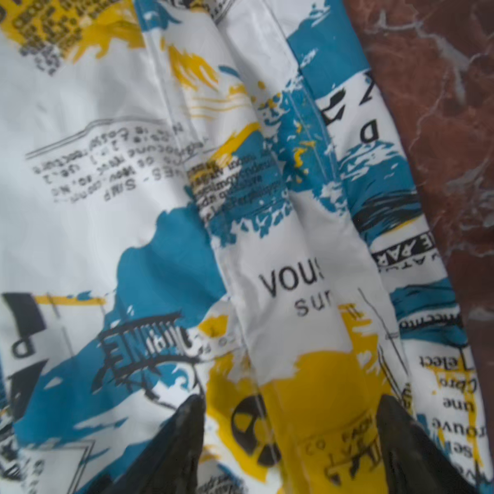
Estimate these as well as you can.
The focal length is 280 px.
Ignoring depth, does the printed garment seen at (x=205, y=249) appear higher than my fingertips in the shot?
yes
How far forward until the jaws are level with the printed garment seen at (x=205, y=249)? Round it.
about 3 centimeters
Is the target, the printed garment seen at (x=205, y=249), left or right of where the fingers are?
left
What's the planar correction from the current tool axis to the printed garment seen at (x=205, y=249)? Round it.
3 centimeters to the left / 4 centimeters up
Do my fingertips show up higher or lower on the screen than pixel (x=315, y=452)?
higher
